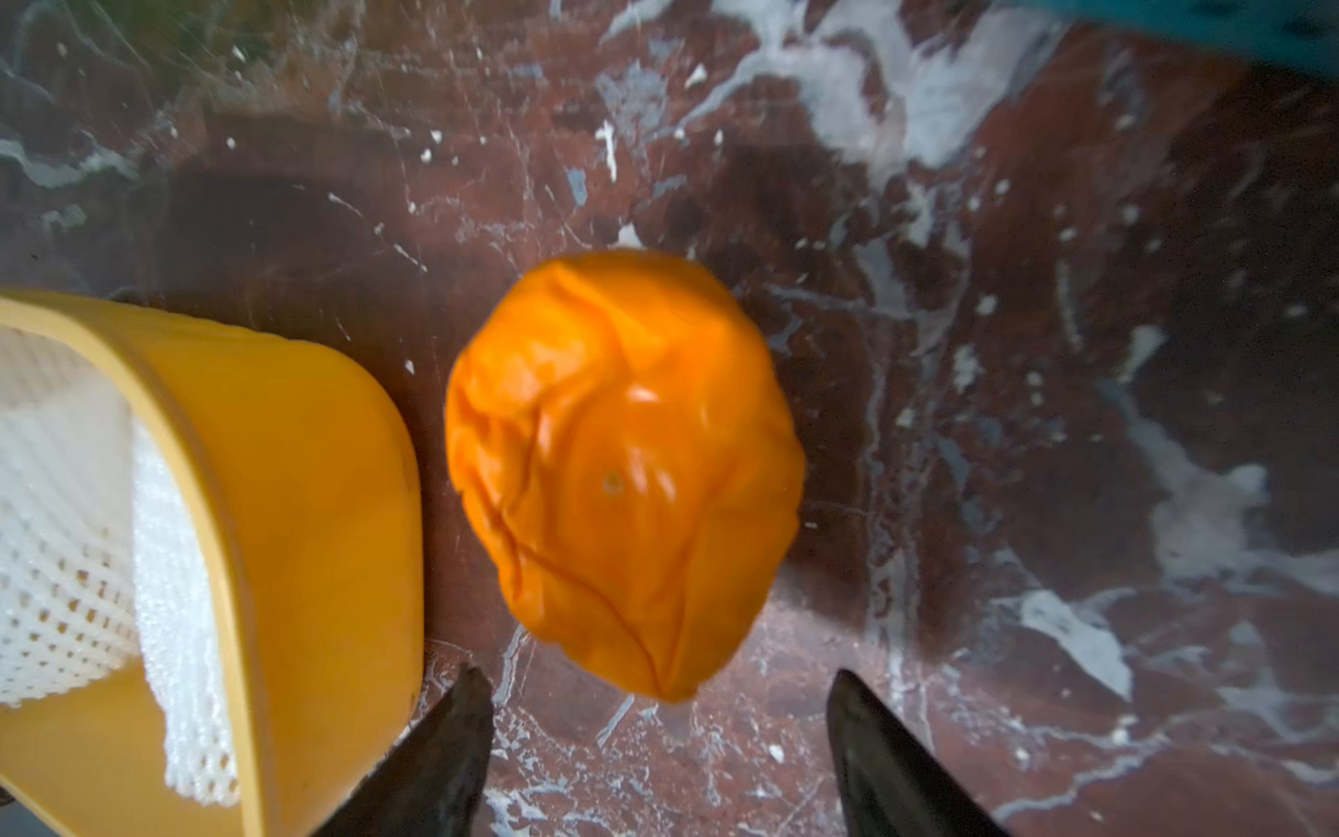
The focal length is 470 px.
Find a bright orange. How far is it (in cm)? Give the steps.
Position in the image: (625, 455)
Edge pixels: (541, 266), (724, 664)
Span in pixels = √((724 − 541)² + (664 − 266)²) = 438 px
Real span ≈ 7.1 cm
Distance = focal length × real span / span in pixels = 470 × 7.1 / 438 = 7.6 cm
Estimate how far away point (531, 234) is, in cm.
12.9
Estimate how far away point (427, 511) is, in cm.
16.1
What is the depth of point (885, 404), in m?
0.107
